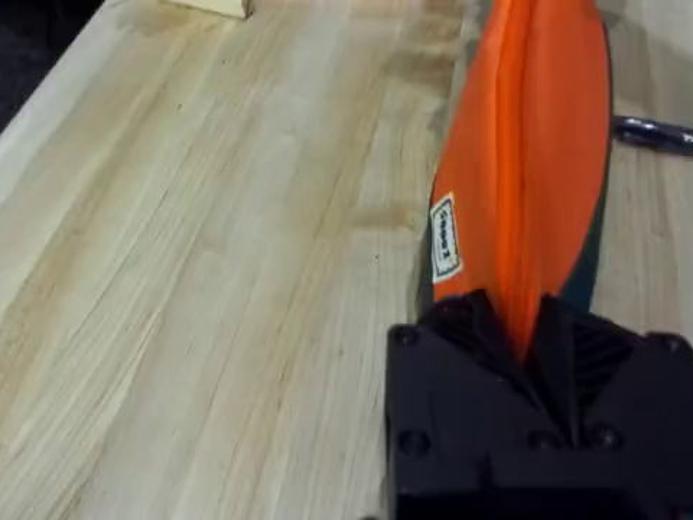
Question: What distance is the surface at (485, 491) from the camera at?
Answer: It's roughly 9.1 cm from the lens.

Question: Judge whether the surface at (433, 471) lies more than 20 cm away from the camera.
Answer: No.

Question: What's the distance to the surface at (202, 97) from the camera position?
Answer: I'd say 39.5 cm.

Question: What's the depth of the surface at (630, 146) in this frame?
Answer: Close to 32.5 cm.

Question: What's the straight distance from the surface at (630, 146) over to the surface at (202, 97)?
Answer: Looks like 29.7 cm.

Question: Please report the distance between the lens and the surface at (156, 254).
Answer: Depth: 32.0 cm.

